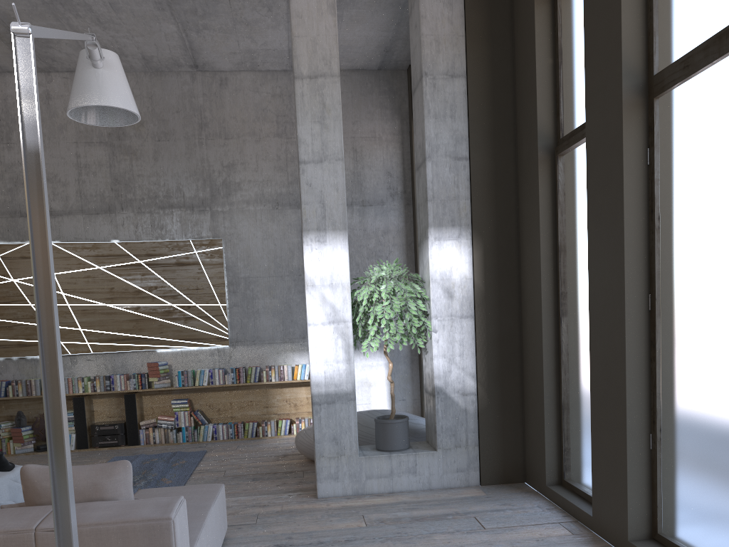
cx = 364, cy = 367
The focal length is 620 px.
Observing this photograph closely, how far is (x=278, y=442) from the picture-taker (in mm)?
8501

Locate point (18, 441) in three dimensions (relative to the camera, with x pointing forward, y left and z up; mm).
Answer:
(8440, 4682, -995)

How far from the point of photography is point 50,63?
26.6 feet

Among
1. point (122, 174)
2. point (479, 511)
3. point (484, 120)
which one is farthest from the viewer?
point (122, 174)

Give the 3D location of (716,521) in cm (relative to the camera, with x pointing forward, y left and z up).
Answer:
(354, -200, -87)

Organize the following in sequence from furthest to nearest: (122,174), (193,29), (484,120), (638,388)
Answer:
(122,174)
(193,29)
(484,120)
(638,388)

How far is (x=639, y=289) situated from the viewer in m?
4.01

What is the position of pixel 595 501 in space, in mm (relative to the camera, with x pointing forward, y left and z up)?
(4568, -1691, -981)

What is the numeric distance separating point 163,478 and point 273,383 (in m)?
2.38

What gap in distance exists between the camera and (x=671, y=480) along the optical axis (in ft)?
13.0

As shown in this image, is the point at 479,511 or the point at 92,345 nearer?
the point at 479,511

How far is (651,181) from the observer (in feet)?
12.9

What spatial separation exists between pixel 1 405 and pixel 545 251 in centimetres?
754

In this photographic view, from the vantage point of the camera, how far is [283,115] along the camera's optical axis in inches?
346

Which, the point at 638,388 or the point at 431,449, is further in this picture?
the point at 431,449

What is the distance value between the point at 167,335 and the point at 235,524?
436 centimetres

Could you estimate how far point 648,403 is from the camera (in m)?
4.07

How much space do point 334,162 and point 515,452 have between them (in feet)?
10.4

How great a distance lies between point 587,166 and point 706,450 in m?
2.09

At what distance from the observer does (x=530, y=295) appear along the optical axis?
5.59m

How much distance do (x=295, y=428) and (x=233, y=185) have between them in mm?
3532

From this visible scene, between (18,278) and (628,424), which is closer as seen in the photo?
(628,424)

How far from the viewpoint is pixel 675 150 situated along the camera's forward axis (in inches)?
146
